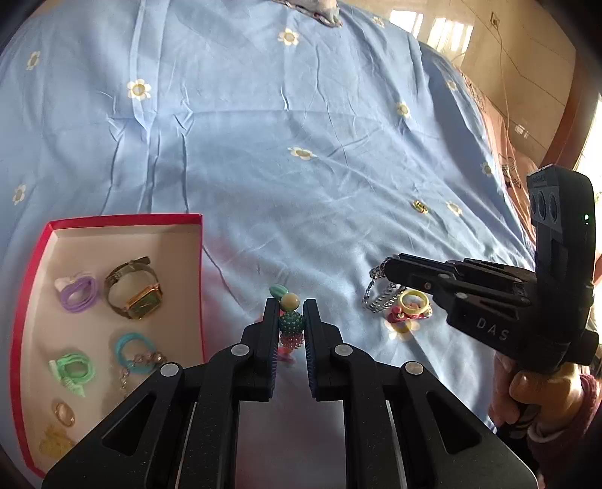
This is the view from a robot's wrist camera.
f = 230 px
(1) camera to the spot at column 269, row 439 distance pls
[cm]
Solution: The camera is separated from the spot at column 269, row 439 by 13.0 cm.
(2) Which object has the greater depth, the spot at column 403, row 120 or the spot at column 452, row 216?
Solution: Of the spot at column 403, row 120 and the spot at column 452, row 216, the more remote from the camera is the spot at column 403, row 120.
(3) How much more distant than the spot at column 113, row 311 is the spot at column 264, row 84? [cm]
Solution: The depth of the spot at column 264, row 84 exceeds that of the spot at column 113, row 311 by 21.1 cm.
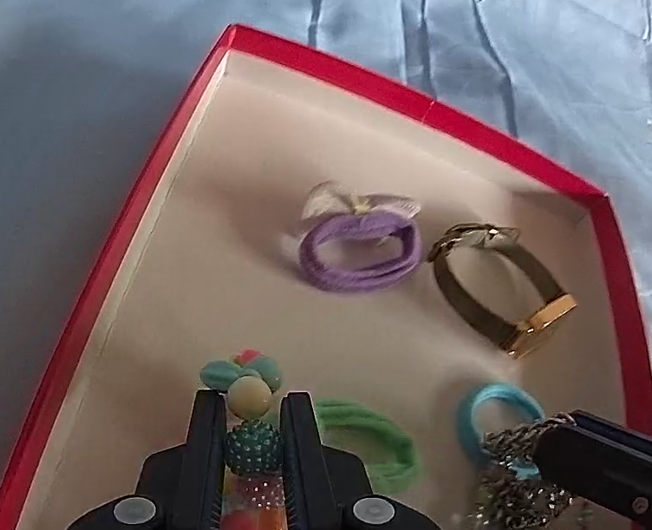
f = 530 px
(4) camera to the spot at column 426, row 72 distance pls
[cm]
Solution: The camera is separated from the spot at column 426, row 72 by 34.3 cm.
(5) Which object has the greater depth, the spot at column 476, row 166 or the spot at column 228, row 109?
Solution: Of the spot at column 476, row 166 and the spot at column 228, row 109, the more remote from the camera is the spot at column 476, row 166.
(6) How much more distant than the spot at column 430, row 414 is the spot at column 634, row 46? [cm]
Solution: The depth of the spot at column 634, row 46 exceeds that of the spot at column 430, row 414 by 25.3 cm.
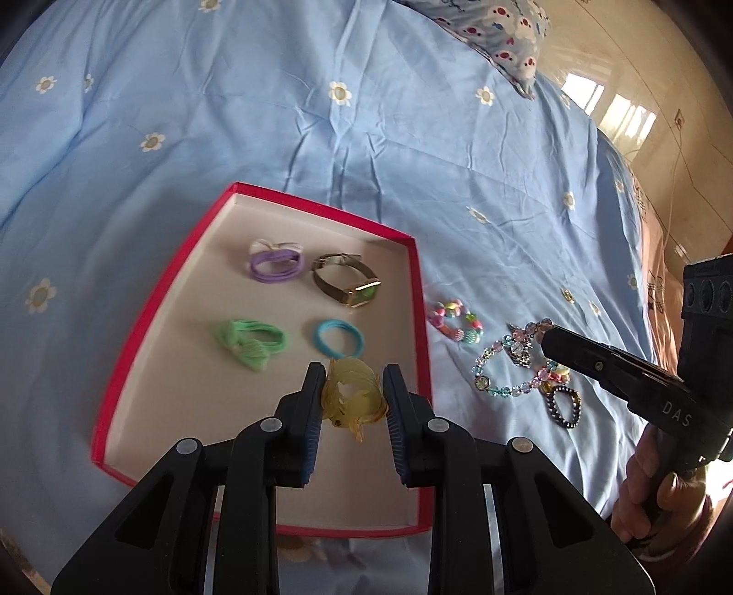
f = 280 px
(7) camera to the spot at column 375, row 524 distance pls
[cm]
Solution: The camera is separated from the spot at column 375, row 524 by 14.4 cm.
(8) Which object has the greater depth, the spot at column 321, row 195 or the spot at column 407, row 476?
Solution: Of the spot at column 321, row 195 and the spot at column 407, row 476, the more remote from the camera is the spot at column 321, row 195.
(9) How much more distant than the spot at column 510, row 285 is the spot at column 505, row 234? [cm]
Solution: The depth of the spot at column 505, row 234 exceeds that of the spot at column 510, row 285 by 9.7 cm.
